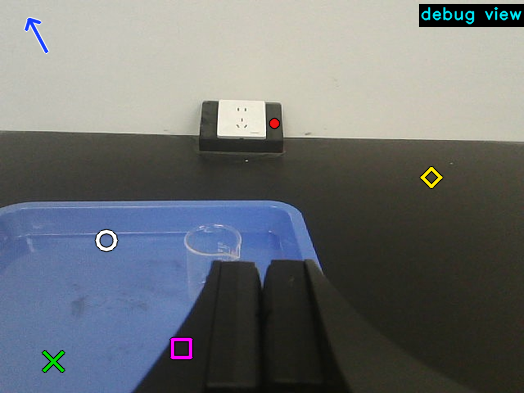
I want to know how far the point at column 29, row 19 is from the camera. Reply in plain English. It's 0.680 meters away.
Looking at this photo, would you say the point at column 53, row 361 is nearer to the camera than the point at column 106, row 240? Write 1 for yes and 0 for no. 1
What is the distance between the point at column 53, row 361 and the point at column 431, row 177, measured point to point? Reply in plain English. It comes to 0.546 meters.
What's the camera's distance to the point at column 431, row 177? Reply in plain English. Its depth is about 0.628 meters.
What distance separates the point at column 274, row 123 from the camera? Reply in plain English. Maybe 0.710 meters.
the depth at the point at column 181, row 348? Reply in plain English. The camera is 0.077 meters from the point at column 181, row 348.
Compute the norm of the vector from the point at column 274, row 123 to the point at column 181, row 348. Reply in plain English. Approximately 0.648 meters.
